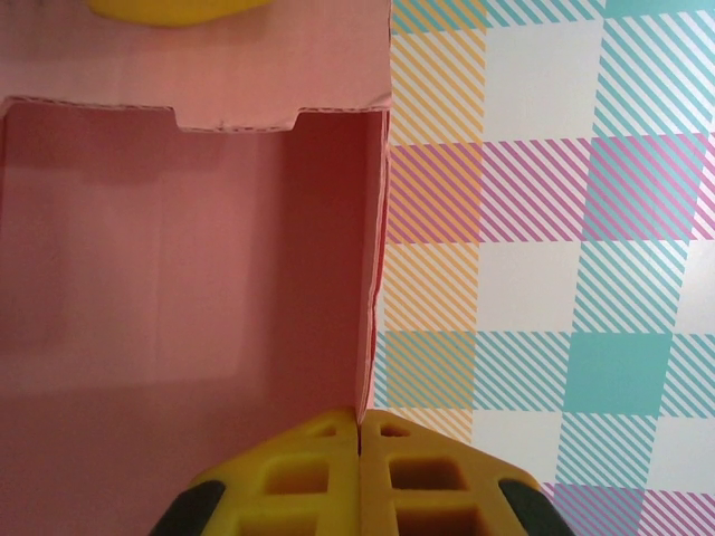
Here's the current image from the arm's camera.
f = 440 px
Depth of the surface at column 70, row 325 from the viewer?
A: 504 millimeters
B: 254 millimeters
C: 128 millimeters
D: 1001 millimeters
C
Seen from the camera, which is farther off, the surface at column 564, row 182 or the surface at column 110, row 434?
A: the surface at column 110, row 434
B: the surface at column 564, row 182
B
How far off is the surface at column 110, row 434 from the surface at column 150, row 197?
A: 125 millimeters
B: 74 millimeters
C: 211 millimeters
B
